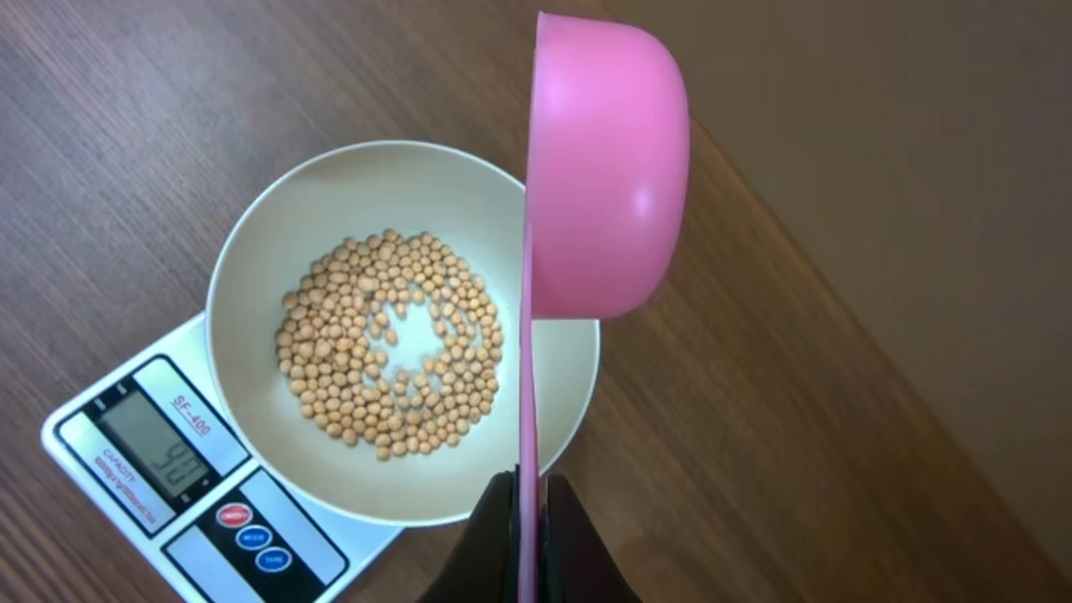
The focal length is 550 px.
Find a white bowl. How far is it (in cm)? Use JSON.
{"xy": [414, 186], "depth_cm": 27.4}
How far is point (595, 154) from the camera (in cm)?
9.4
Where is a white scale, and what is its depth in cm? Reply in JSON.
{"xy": [240, 541], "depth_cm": 25.8}
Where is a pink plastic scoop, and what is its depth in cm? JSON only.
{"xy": [608, 126], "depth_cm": 9.4}
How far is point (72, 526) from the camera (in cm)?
24.9
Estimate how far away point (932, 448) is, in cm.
48.5
